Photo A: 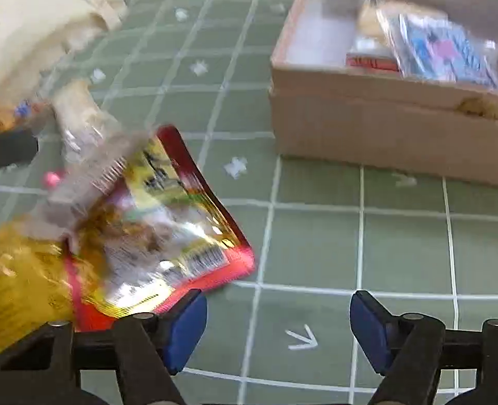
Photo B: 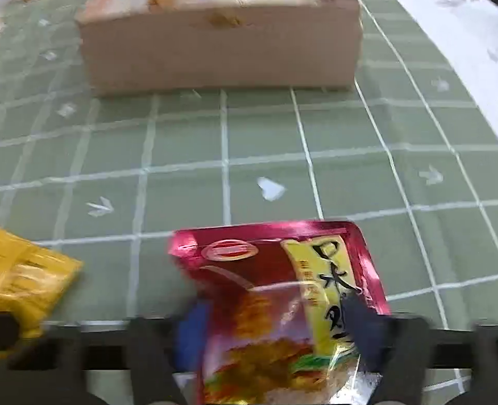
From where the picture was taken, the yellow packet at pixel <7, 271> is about 16.2 cm away.
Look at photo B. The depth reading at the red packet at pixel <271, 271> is 12.3 cm.
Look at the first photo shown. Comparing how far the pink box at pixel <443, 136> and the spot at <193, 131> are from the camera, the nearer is the pink box at pixel <443, 136>.
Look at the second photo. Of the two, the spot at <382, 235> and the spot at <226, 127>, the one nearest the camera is the spot at <382, 235>.
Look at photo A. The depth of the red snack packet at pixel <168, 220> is 19.4 cm.
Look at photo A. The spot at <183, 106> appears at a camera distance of 27.2 cm.
